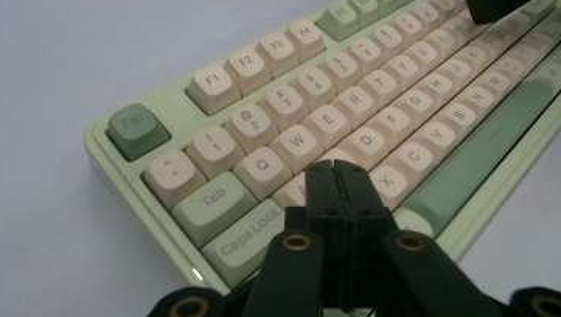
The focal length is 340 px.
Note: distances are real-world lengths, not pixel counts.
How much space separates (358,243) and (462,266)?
9.8 cm

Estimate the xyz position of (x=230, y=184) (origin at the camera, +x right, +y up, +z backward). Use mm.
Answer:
(-19, -10, -129)

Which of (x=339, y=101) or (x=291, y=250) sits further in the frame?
(x=339, y=101)

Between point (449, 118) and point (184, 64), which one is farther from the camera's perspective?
point (184, 64)

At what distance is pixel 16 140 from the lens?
17.6cm

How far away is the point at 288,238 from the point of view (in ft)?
0.236

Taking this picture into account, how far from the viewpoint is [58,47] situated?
0.218m

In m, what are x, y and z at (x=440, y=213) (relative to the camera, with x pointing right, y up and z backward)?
(0.063, -0.022, -0.129)

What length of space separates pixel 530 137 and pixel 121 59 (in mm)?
233

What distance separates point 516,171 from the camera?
0.149 meters

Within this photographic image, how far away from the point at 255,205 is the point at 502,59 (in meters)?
0.163

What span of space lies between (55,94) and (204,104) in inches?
4.07

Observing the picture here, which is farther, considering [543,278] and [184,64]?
[184,64]

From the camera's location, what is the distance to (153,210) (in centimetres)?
12.6

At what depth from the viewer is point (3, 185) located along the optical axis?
16.1 centimetres

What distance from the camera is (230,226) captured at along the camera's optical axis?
12.5 centimetres

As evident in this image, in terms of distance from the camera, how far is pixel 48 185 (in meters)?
0.162

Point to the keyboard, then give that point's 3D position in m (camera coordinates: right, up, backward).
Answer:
(401,84), at (0.062, 0.038, -0.170)
